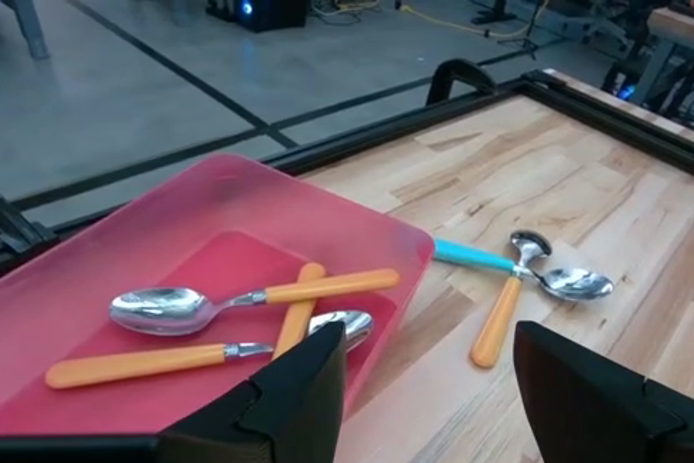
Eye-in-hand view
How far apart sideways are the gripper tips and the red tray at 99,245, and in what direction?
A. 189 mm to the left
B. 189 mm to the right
A
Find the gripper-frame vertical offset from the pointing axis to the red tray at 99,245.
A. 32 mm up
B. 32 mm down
B
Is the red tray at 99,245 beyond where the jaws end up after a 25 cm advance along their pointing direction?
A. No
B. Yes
A
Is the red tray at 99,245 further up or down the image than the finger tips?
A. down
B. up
B
